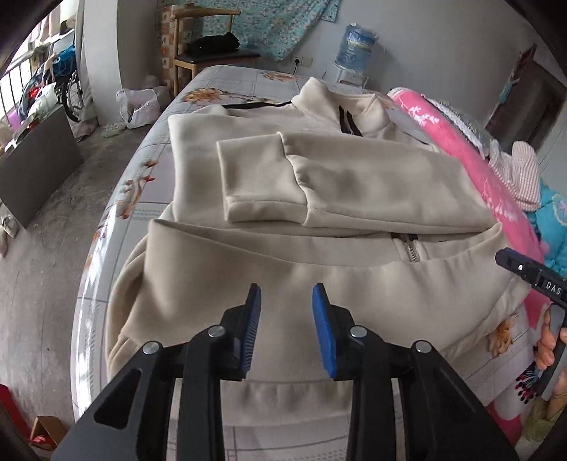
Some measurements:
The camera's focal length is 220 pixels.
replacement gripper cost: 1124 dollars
Q: How far away does the spot at (x=160, y=406) sit from the point where this was shot? Use centimetres.
A: Depth: 4.7 cm.
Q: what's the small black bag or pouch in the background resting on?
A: the wooden chair
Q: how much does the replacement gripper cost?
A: the replacement gripper costs 1124 dollars.
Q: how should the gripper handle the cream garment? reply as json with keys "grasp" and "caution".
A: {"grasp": "pinch the fabric by an edge or corner and fold it over slowly", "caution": "keep the fingers clear of the zip and don't drag the cover underneath"}
Q: What's the depth to the spot at (x=143, y=368)? Use centimetres.
A: I'd estimate 5.3 cm.
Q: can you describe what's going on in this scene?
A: a cream-coloured garment with a zip is being folded on a bed or table with a pale floral cover, with two black gripper fingers reaching in from the bottom. another black gripper is held in a hand at the right edge. the room behind has a wooden chair, a blue water bottle and some bags on a grey floor.
